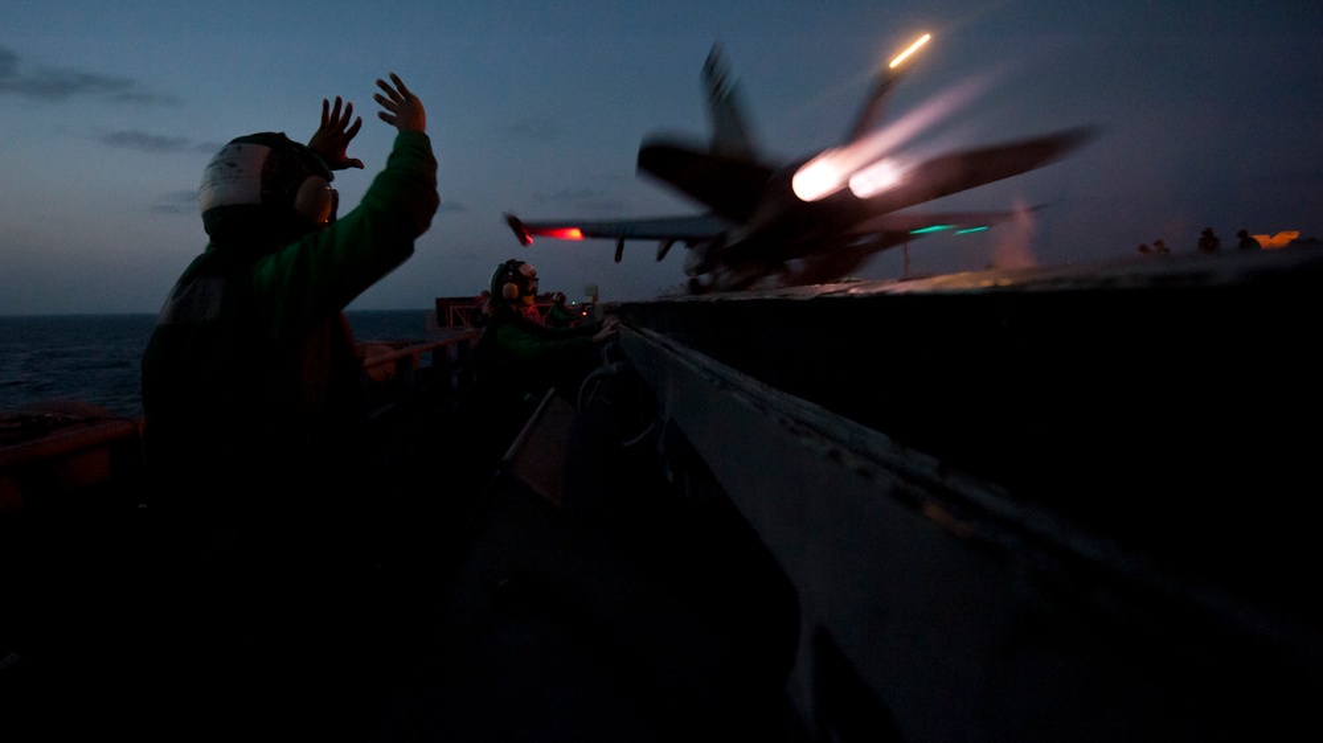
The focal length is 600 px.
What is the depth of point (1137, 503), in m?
0.626
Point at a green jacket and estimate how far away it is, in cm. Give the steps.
Pixel: (277, 336)
Edges: (163, 473), (430, 140)
Size in the image = √((430 − 163)² + (473 − 140)²) = 427 px
Actual size ≈ 88.0 cm
Depth = focal length × actual size / size in the image = 600 × 88.0 / 427 = 123.7 cm
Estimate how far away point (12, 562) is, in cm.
143.1
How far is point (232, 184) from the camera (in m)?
1.310
